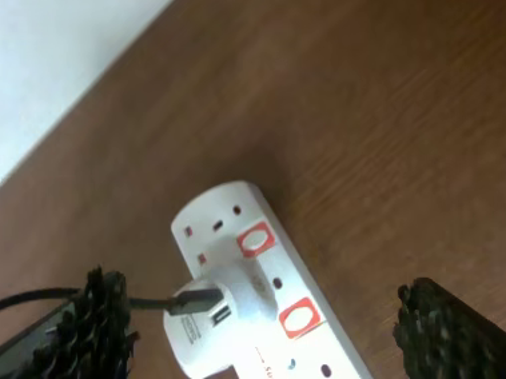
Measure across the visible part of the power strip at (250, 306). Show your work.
True span ≈ 8.9 cm
Opposite edges: (175, 351), (308, 272)
Span in the image = √((308 - 175)² + (351 - 272)²) = 155 px
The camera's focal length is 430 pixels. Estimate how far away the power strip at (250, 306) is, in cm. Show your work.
Depth = focal length · true span / span in the image = 430 · 8.9 / 155 = 24.7 cm
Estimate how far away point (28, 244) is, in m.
0.418
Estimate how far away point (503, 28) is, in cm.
26.2
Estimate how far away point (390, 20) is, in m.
0.299
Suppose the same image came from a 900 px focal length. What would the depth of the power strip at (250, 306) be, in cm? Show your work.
Depth = focal length · true span / span in the image = 900 · 8.9 / 155 = 51.7 cm
